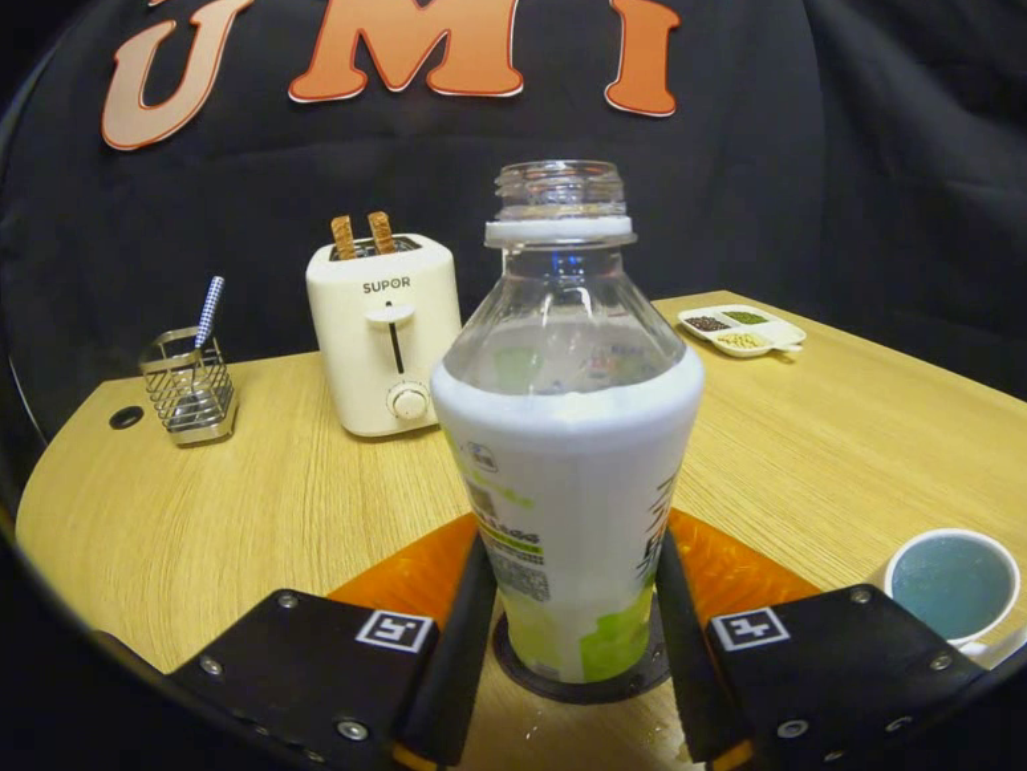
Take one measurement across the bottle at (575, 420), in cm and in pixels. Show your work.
Actual span ≈ 5.2 cm
Opposite edges: (431, 389), (685, 445)
Apparent span = √((685 − 431)² + (445 − 389)²) = 260 px
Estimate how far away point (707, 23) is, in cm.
65.6
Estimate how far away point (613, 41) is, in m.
0.58
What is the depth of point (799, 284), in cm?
104.3
